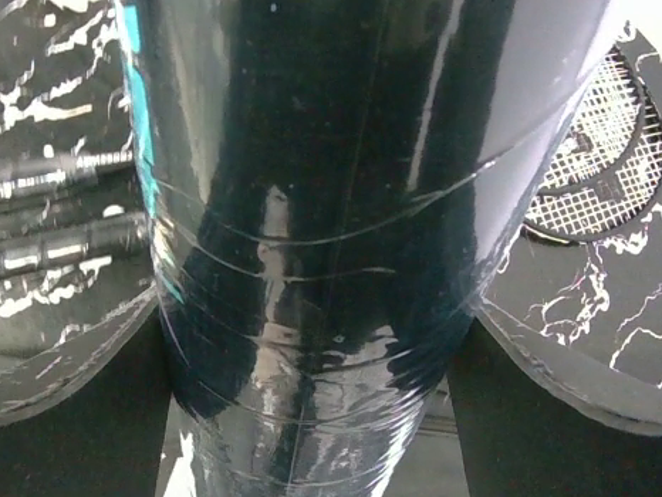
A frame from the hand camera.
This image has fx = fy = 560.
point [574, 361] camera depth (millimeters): 91
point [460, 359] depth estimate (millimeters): 95
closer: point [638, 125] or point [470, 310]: point [470, 310]
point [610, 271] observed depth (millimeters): 484
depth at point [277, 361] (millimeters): 91
